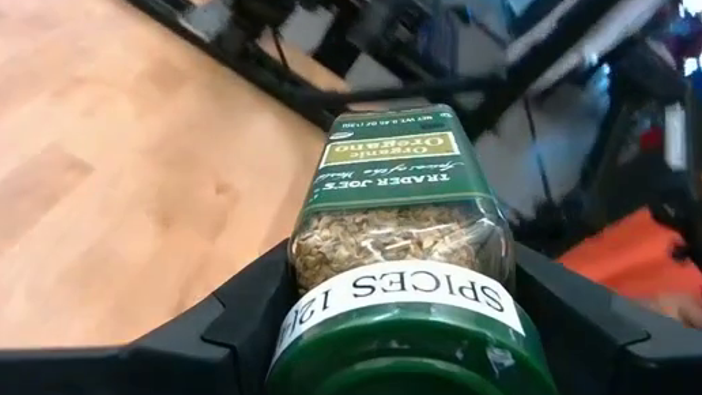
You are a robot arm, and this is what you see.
Of the two, the spot at pixel (75, 342) and the green lid near (414, 365), the one nearest the camera is the green lid near (414, 365).
Between the spot at pixel (142, 226) and the spot at pixel (362, 218), the one lying at greater depth is the spot at pixel (142, 226).
Of the spot at pixel (125, 147) and the spot at pixel (374, 377), the one sitting further away is the spot at pixel (125, 147).
Depth-wise, of the spot at pixel (98, 117) and the spot at pixel (63, 254), the nearer is the spot at pixel (63, 254).
